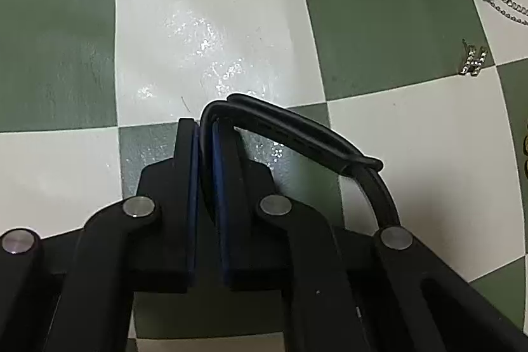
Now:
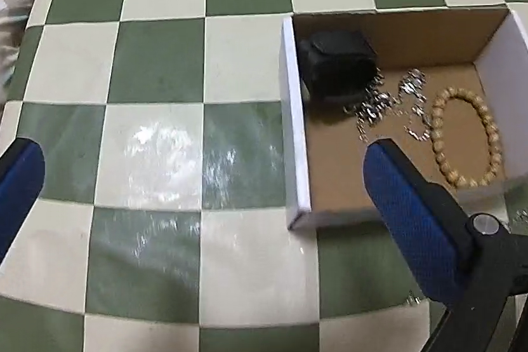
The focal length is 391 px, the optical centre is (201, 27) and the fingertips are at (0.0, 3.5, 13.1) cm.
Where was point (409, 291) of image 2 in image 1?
[466, 53]
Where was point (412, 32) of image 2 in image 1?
out of view
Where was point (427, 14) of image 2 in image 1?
out of view
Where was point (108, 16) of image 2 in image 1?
out of view
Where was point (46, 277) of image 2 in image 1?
out of view
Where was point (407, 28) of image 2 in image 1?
out of view
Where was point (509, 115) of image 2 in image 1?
out of view
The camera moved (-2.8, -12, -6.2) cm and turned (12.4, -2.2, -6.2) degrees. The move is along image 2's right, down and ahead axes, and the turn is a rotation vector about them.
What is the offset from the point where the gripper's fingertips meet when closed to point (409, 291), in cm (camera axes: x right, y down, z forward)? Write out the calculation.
Match in image 1: (466, 53)
Lens distortion: too large to triangulate
Depth: about 17.9 cm
Right of the camera: about 13.2 cm
Down from the camera: about 16.7 cm
From the fingertips = (right, down, depth) - fingertips = (13.2, 16.7, 17.9) - (0.0, 3.5, 13.1) = (13.2, 13.2, 4.8) cm
Between the fingers? no
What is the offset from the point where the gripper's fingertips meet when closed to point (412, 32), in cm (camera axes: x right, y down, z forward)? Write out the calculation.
Match in image 1: out of view, so can't triangulate
Depth: about 23.8 cm
Right of the camera: about 14.4 cm
Down from the camera: about 0.4 cm
From the fingertips = (right, down, depth) - fingertips = (14.4, 0.4, 23.8) - (0.0, 3.5, 13.1) = (14.4, -3.1, 10.7) cm
Between the fingers? no
